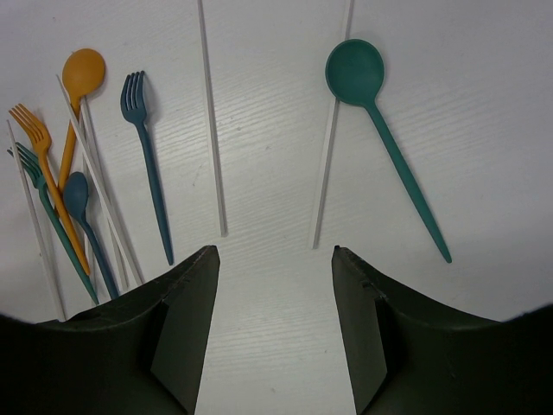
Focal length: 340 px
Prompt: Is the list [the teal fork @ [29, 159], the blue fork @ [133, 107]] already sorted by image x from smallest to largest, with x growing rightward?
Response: yes

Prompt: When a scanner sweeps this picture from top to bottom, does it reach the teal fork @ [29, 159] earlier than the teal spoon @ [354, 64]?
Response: no

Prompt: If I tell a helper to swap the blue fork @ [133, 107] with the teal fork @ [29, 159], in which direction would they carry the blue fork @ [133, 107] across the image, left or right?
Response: left

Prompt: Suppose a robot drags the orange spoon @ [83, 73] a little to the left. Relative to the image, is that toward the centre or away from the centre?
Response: away from the centre

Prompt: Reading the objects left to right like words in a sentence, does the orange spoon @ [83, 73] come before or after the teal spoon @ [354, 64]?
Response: before

